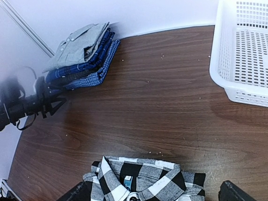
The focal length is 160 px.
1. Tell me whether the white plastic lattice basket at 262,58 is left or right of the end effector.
right
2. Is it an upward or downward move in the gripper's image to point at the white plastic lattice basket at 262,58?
up
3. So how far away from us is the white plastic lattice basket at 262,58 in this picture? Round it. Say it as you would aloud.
thirty-three centimetres
